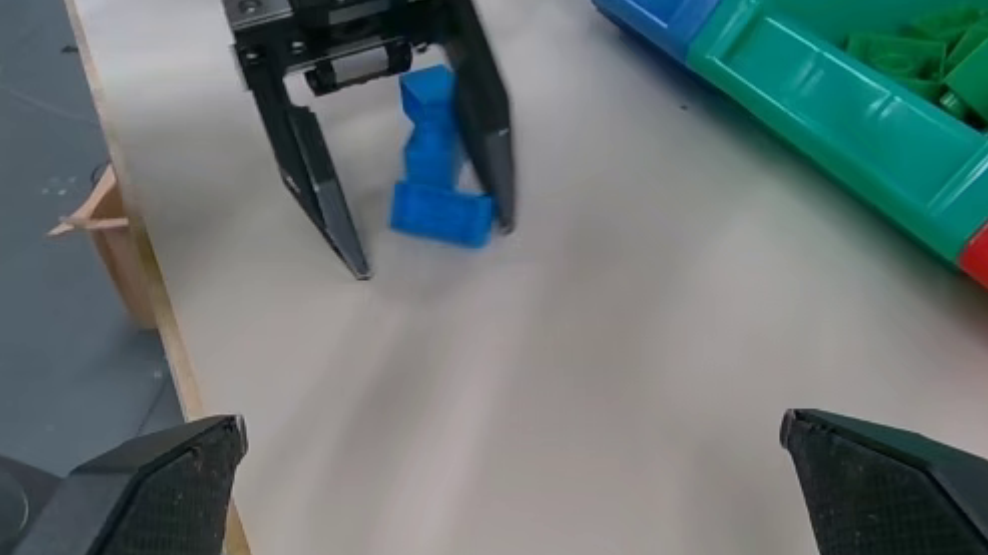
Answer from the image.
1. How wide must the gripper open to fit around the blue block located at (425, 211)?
1.5 cm.
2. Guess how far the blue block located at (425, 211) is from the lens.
24.8 cm.
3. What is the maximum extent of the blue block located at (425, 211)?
3.1 cm.
